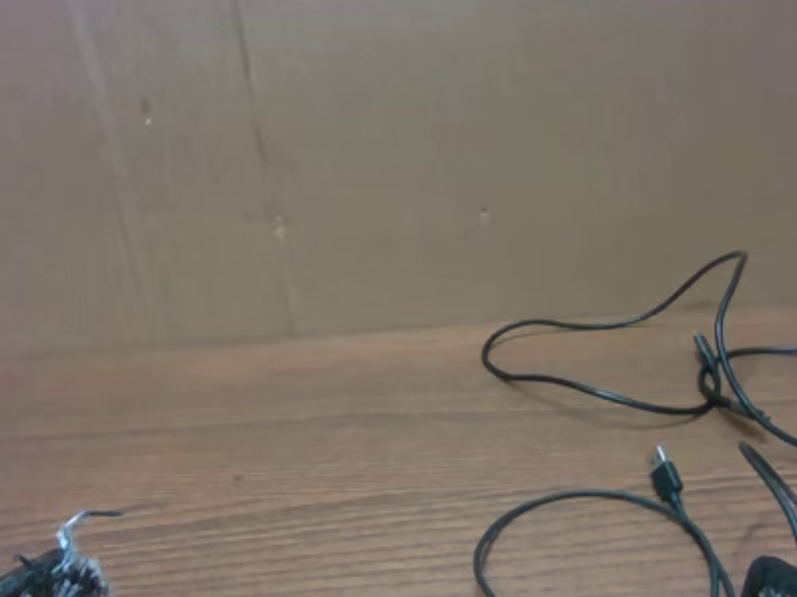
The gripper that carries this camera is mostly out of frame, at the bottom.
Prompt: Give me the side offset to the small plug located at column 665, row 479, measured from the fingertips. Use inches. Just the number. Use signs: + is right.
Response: 5.4

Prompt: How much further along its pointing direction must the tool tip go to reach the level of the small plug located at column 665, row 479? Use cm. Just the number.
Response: 24.0

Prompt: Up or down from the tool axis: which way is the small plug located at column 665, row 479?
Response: down

